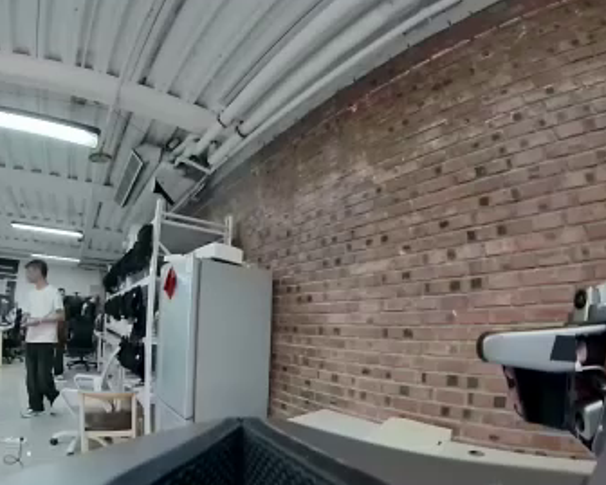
the depth at the spot at pixel (x=401, y=217)? -> Roughly 4.1 ft.
is the spot at pixel (x=132, y=188) further away than 20 ft from cam
Reply YES or NO. -> NO
please estimate depth for the spot at pixel (x=332, y=89) -> Maybe 5.6 ft.
Is the separation between the spot at pixel (x=257, y=150) and the camera under 3 ft? Reply YES or NO. -> NO
Which has more distance from the camera: the spot at pixel (x=65, y=219) or the spot at pixel (x=249, y=408)? -> The farther one is the spot at pixel (x=65, y=219).
the depth at the spot at pixel (x=146, y=258)? -> 5.5 ft or so.
